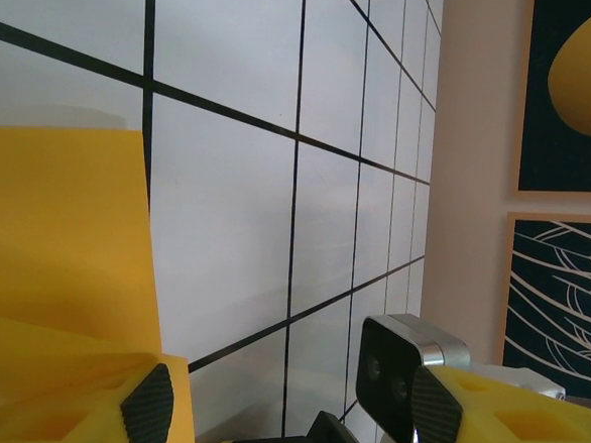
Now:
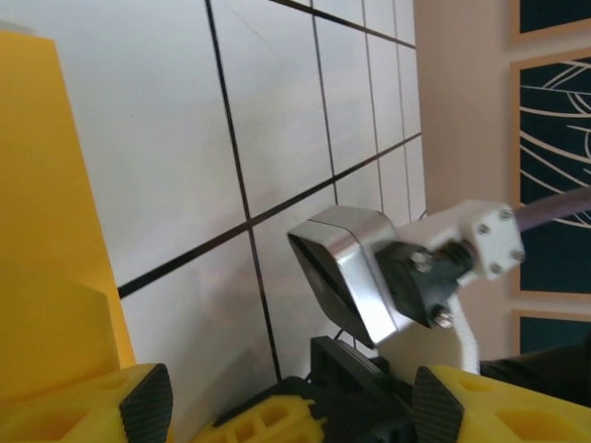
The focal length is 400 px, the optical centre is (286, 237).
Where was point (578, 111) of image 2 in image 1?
[562, 265]
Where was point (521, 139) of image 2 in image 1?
[511, 279]
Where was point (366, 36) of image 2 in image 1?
[394, 176]
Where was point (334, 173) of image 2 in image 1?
[353, 285]
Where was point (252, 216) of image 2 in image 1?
[291, 315]
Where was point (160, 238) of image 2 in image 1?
[231, 325]
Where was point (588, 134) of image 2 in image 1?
[570, 287]
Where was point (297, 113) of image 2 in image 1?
[335, 235]
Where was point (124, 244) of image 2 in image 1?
[210, 326]
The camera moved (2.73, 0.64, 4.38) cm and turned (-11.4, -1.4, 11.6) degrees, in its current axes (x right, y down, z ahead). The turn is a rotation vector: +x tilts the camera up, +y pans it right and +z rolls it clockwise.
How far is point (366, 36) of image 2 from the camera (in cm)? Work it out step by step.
Same point in image 1: (394, 176)
Lens distortion: small
Corrected for the turn = (394, 176) rotated by (11.4, 1.4, -11.6) degrees = (387, 67)
Disparity in y = 67 - 36 = 31 px
Pixels from centre = 67 - 237 = -170 px
Depth = (focal length * move down - pixels from centre * move ahead) / disparity = (400 * 0.64 - (-170) * 4.38) / 31 = (256 - (-744.6)) / 31 = 1000.6 / 31 = 32.3 cm
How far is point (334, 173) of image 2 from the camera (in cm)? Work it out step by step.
Same point in image 1: (353, 285)
Lens distortion: small
Corrected for the turn = (353, 285) rotated by (11.4, 1.4, -11.6) degrees = (363, 190)
Disparity in x = 363 - 334 = 29 px
Pixels from centre = 363 - 286 = 77 px
Depth = (focal length * move right - pixels from centre * move ahead) / disparity = (400 * 2.73 - 77 * 4.38) / 29 = (1092 - 337.26) / 29 = 754.74 / 29 = 26.0 cm
